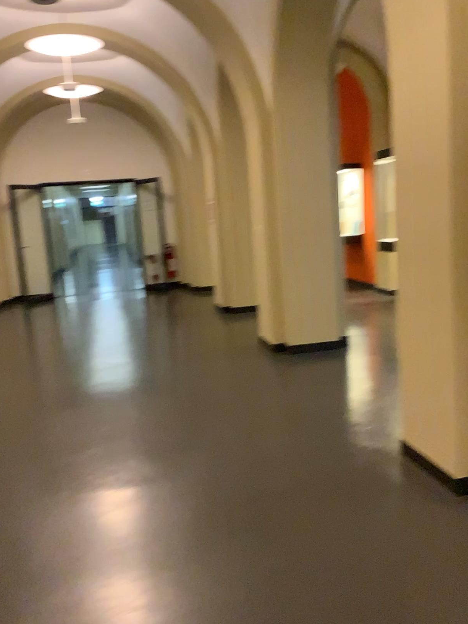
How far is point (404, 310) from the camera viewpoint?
3435mm

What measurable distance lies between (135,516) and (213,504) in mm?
381

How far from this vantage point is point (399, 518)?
280 cm

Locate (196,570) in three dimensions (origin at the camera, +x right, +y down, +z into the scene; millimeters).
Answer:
(-152, 1046, 2525)

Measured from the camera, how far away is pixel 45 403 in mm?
4882

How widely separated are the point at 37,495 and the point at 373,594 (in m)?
1.86

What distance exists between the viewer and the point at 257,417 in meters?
4.28

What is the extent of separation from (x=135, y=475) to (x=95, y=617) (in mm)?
1198

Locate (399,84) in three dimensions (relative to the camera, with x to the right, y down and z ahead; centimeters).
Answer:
(85, -117, 313)

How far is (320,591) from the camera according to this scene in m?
2.34

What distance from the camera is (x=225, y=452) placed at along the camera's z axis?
3.71 meters

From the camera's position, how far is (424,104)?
295 centimetres

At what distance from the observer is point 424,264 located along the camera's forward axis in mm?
3108

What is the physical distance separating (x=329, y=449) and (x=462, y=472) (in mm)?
851

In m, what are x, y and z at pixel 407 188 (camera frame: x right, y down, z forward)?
(0.92, -0.65, 3.24)

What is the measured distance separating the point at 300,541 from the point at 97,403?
8.35 feet

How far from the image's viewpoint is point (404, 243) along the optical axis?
335cm
